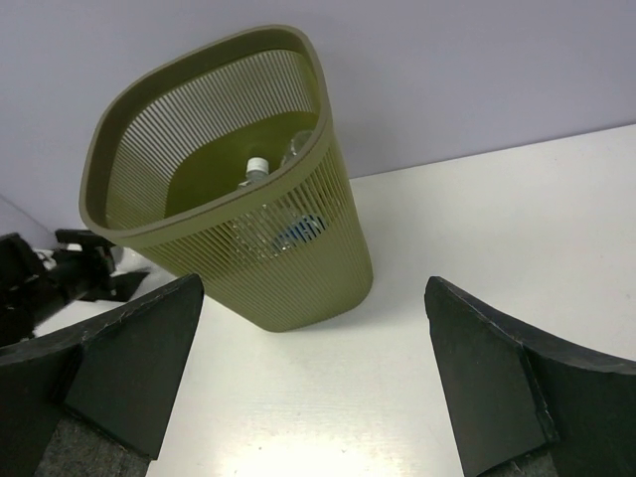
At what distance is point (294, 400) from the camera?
50.2 cm

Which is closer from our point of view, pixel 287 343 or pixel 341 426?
pixel 341 426

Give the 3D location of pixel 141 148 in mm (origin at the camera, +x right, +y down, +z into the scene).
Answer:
(-222, -104, 463)

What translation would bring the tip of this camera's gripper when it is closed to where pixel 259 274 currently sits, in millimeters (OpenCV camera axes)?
(-63, 21, 251)

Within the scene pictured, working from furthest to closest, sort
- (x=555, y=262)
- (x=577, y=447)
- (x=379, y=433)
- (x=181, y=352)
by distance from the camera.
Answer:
(x=555, y=262) > (x=379, y=433) > (x=181, y=352) > (x=577, y=447)

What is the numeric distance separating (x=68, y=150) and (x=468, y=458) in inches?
29.54

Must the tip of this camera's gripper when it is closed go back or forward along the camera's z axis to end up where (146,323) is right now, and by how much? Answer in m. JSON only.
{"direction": "back", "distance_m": 0.043}

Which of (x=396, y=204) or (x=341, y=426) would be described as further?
(x=396, y=204)

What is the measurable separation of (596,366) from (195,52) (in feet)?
1.584

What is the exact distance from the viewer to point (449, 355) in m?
0.119

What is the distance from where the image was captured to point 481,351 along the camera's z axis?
3.72 inches

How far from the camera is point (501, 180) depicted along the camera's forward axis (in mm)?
587

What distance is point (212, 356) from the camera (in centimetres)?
57.4

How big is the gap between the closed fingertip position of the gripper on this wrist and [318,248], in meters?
0.250

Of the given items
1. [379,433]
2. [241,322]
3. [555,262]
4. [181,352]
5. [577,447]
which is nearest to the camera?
[577,447]

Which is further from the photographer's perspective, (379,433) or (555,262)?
(555,262)

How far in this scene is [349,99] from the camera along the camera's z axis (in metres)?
0.553

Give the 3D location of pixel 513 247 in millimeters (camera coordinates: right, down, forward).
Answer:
(251, 17, 523)

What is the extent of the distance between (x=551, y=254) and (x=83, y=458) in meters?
0.543

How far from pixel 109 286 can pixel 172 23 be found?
38.0 cm

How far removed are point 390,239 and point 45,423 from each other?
1.774ft

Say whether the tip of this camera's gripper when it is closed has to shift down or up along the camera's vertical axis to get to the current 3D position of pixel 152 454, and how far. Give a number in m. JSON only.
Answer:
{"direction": "down", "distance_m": 0.044}

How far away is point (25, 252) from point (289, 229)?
0.358 meters

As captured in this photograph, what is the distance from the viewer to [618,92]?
0.526 m

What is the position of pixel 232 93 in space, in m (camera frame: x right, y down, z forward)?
(-0.118, -0.176, 0.483)

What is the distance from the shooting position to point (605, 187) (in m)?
0.529

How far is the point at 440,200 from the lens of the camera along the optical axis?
1.967 ft
